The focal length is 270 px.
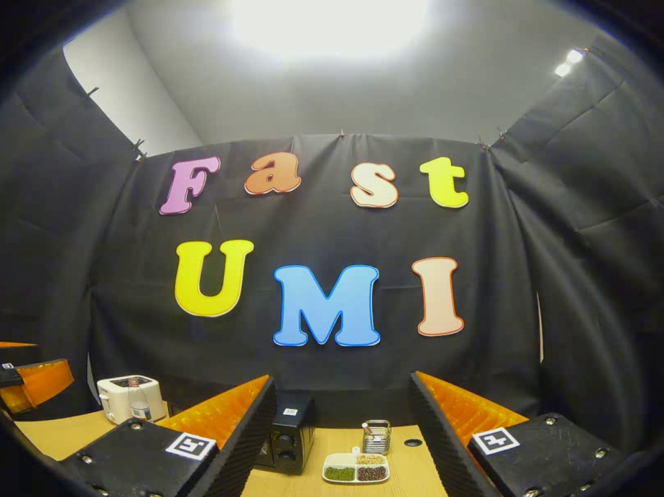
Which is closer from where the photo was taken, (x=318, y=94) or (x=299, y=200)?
(x=299, y=200)

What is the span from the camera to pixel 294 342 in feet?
2.39

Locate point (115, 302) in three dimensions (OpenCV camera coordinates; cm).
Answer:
(-92.8, 23.6, 81.0)

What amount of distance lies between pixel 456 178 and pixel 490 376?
33.50 inches

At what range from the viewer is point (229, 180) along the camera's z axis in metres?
1.00

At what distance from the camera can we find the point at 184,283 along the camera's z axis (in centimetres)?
82.3

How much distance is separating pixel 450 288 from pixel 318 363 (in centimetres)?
49.3

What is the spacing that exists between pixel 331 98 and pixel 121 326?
2.56 meters

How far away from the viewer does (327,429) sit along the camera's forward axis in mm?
641

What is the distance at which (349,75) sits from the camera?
1877mm

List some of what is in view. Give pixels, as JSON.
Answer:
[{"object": "divided food tray", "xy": [355, 468]}, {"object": "small wire holder", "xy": [376, 437]}]

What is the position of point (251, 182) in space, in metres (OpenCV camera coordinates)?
(-0.321, -0.303, 0.988)

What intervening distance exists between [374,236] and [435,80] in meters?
1.93

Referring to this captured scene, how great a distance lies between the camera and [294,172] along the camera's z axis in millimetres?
990

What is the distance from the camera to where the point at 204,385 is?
2.236 feet

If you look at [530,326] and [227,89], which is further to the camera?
[227,89]

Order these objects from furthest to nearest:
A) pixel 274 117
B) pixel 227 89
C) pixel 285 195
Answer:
pixel 274 117 → pixel 227 89 → pixel 285 195

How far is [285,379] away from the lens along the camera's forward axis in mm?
691
